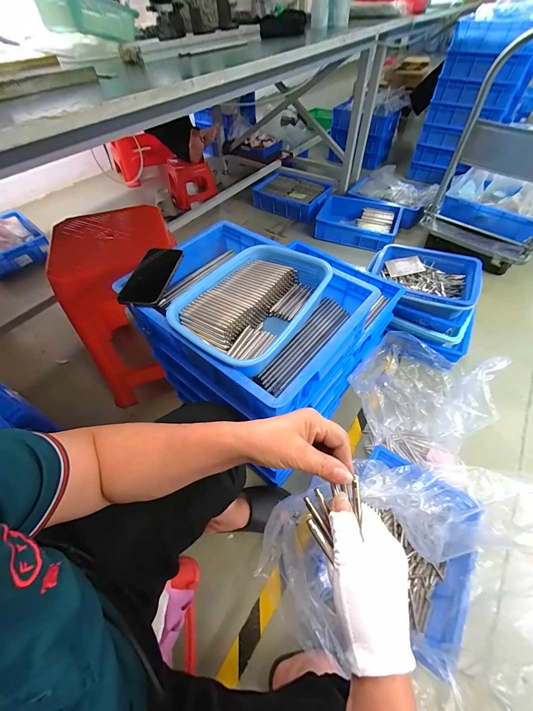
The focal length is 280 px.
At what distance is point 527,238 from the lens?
1128 millimetres

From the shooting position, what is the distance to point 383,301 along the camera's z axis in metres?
0.815

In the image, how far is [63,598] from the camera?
214mm

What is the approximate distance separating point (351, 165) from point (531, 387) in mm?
1453

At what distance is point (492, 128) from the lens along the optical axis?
1.006 metres

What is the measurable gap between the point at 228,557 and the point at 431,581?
18.34 inches

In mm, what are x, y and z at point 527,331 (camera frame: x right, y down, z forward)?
(1032, -96, 1106)

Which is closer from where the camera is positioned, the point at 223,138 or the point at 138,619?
the point at 138,619

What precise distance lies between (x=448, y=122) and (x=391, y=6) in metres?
0.774

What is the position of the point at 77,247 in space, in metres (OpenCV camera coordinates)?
(-0.444, -0.254, 0.657)

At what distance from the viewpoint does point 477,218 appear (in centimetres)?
122.7

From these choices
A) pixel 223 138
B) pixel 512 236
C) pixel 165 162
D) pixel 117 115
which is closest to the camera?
pixel 117 115

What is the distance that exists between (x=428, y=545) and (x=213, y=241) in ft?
2.608

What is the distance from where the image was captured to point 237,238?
64.6cm

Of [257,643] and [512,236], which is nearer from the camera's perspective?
[257,643]

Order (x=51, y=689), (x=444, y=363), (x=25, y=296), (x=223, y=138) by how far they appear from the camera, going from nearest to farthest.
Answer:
(x=51, y=689) → (x=444, y=363) → (x=25, y=296) → (x=223, y=138)

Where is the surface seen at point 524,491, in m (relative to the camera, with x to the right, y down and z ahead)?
(0.456, 0.239, 0.493)

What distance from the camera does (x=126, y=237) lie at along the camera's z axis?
2.278ft

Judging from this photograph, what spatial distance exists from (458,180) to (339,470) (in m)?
1.537

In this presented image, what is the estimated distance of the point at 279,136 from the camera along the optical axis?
218.8cm

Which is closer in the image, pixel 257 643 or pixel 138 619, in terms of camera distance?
pixel 138 619

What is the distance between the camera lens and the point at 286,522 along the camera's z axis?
26.81 inches

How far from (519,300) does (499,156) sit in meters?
0.576
